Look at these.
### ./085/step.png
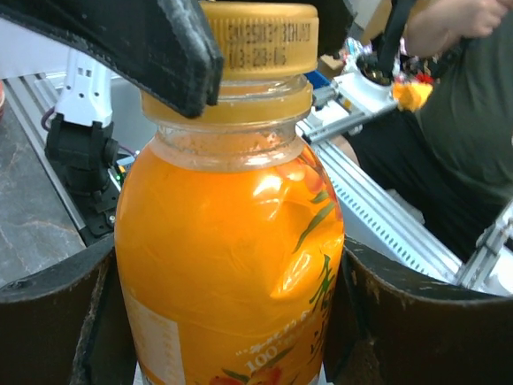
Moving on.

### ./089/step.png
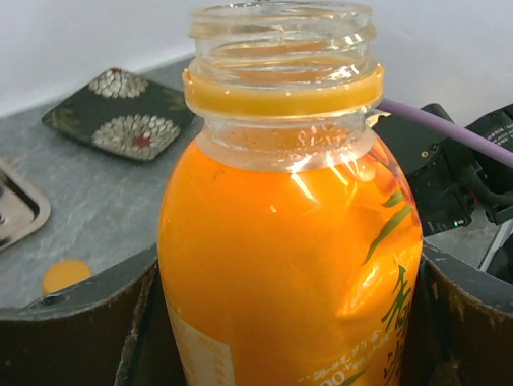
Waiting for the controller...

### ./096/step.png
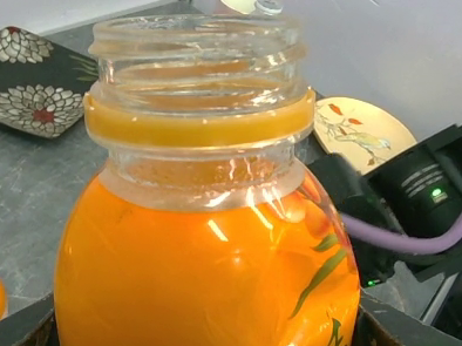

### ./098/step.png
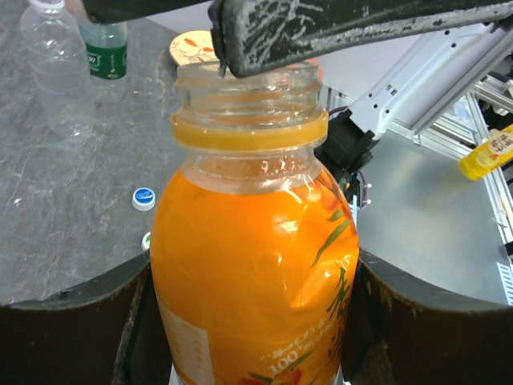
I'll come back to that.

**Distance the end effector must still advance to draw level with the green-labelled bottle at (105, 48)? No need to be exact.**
Estimated 35 cm.

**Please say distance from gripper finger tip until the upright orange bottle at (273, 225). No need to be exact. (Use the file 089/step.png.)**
The gap is 8 cm.

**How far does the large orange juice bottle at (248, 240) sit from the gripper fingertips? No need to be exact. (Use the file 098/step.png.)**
I'd put it at 7 cm.

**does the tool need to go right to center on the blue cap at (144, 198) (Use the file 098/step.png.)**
no

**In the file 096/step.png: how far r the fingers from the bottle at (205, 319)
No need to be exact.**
7 cm away.

